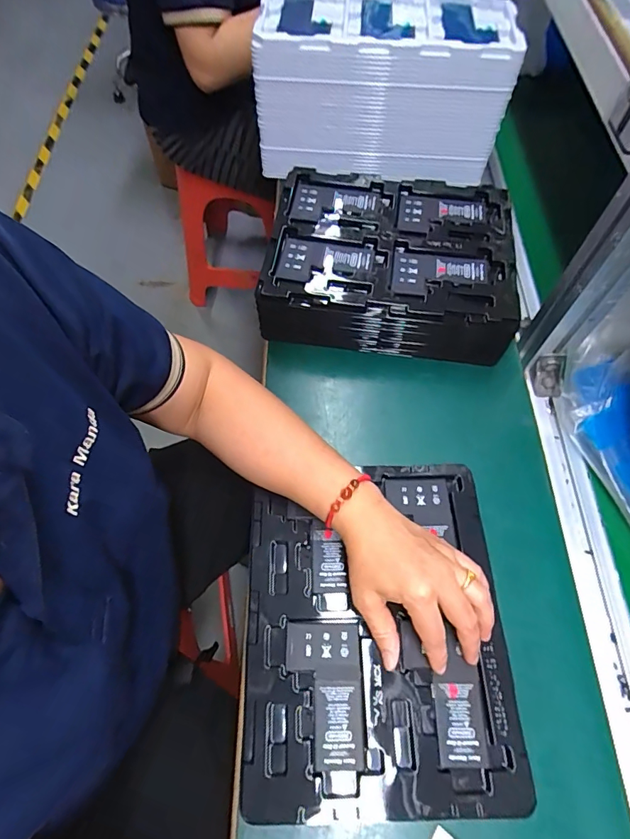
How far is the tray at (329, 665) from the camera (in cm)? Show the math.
Opposite edges: (381, 466), (381, 824)
True size ≈ 31.3 cm
Size in pixels = 824 - 466 = 358 px
Focal length ≈ 450 px
Distance = focal length · true size / size in pixels = 450 · 31.3 / 358 = 39.3 cm
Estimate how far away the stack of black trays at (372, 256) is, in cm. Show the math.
Opposite edges: (257, 284), (517, 285)
True size ≈ 31.9 cm
Size in pixels = √((517 - 257)² + (285 - 284)²) = 260 px
Distance = focal length · true size / size in pixels = 450 · 31.9 / 260 = 55.2 cm
